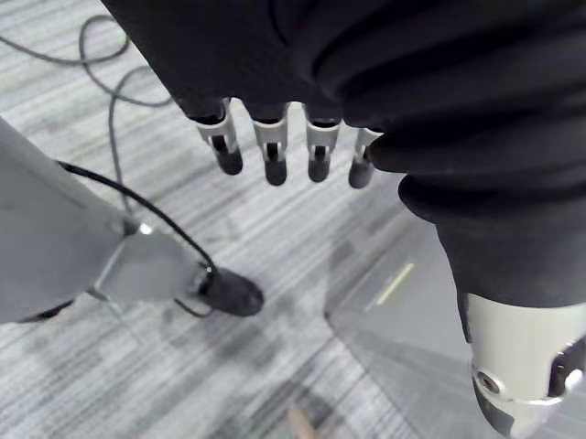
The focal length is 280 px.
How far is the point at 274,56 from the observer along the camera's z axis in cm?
6.6

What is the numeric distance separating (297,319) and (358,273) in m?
0.163

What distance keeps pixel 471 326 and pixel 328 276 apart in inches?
19.70

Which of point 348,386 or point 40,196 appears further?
point 348,386

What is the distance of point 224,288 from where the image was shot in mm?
477

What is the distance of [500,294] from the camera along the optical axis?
0.064m

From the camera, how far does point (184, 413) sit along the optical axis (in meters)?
0.458

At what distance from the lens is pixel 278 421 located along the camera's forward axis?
1.622ft

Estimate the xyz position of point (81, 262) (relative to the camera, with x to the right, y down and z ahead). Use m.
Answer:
(-0.107, 0.017, 0.136)

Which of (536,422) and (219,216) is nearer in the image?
(536,422)

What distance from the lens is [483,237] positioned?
0.057m

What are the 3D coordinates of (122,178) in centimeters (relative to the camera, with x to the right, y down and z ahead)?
(-32.3, -8.9, 50.4)

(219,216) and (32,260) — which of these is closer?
(32,260)

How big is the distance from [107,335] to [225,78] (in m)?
0.520

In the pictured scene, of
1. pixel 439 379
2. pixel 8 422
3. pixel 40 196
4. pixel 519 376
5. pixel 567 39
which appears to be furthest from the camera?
pixel 8 422

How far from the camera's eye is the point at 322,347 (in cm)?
54.2

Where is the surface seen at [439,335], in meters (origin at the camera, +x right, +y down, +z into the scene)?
(0.142, 0.110, 0.283)

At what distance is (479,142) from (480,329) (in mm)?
55

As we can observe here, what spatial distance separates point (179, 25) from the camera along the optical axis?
0.063m

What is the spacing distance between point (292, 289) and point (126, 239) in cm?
40.5

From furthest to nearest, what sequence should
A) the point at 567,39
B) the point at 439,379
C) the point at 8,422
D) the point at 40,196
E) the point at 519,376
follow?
the point at 8,422 → the point at 439,379 → the point at 40,196 → the point at 519,376 → the point at 567,39

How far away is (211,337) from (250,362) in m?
0.084

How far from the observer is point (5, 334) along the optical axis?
413mm
